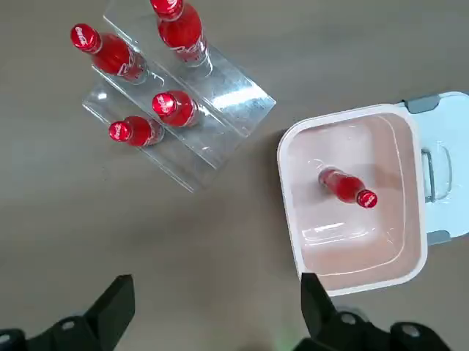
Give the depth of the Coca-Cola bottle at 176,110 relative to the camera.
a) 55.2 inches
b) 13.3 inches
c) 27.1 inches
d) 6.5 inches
b
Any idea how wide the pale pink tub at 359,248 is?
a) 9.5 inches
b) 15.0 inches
a
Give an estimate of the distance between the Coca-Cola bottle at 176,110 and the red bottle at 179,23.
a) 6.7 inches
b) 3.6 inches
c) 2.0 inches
b
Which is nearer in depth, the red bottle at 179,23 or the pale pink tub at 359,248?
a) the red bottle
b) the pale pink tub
a
